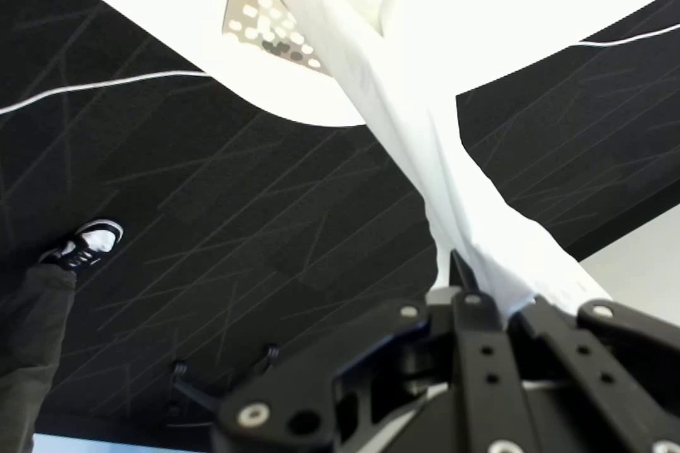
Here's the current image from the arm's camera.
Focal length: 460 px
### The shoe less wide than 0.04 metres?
no

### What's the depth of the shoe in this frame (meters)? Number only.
1.40

